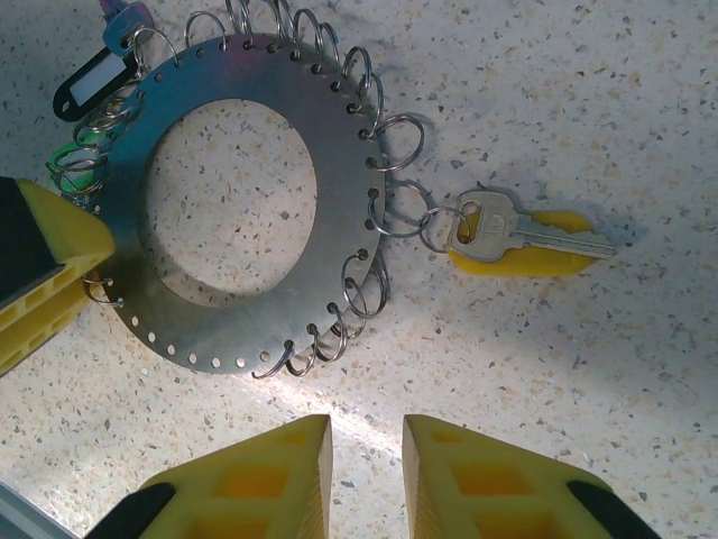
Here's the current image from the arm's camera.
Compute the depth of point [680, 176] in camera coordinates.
137 mm

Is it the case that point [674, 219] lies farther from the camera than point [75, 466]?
no

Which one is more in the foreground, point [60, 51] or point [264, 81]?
point [264, 81]

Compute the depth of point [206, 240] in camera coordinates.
192 mm

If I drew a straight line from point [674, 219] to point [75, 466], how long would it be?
279 mm

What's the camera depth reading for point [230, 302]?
189 mm

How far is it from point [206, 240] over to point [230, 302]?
29 mm

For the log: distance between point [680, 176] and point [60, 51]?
276 mm

